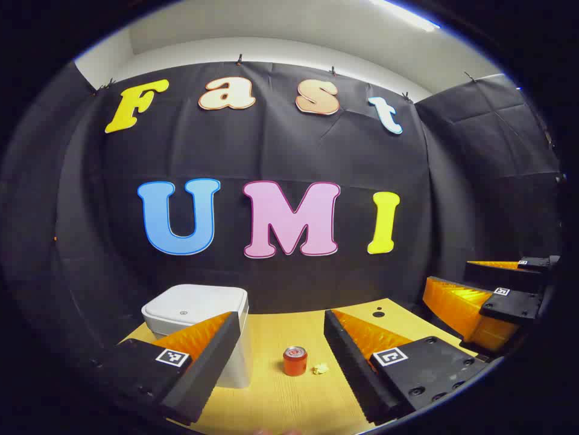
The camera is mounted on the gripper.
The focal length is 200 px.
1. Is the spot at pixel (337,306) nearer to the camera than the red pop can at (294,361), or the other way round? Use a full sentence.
Between the red pop can at (294,361) and the spot at pixel (337,306), the lens is nearest to the red pop can at (294,361).
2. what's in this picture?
A fisheye gripper view of a wooden table with a red can, a small crumpled pale scrap and a white bin, in front of black cloth with colourful letters spelling "Fast UMI".
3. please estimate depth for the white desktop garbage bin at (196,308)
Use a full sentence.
From the lens, the white desktop garbage bin at (196,308) is about 32.7 centimetres away.
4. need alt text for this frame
Wrist-camera view of a gripper facing a tabletop and a black backdrop with coloured lettering.
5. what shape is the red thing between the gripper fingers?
a short cylinder
